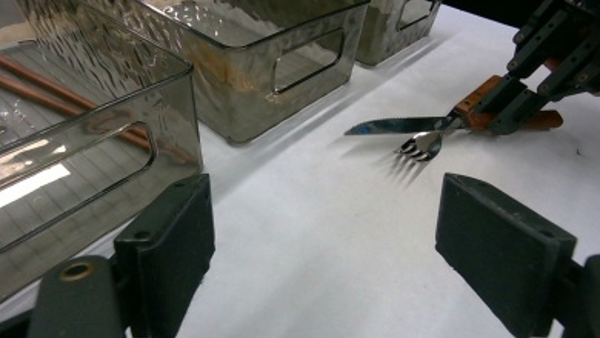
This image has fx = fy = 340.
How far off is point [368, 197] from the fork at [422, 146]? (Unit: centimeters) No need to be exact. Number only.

7

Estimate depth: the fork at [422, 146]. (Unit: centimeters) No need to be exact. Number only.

26

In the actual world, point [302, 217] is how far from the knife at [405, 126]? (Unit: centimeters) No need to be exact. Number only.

12

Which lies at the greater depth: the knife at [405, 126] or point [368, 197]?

knife at [405, 126]

